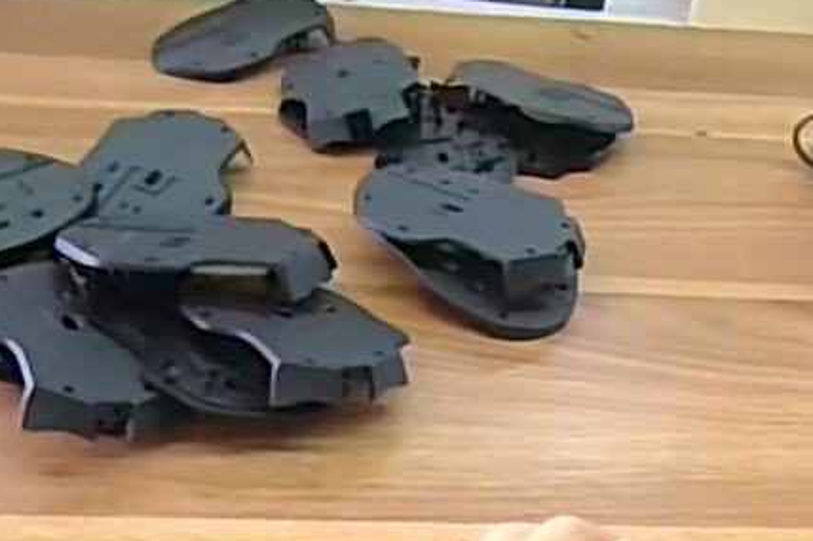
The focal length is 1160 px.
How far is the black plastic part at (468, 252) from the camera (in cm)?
55.4
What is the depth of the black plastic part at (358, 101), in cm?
67.3
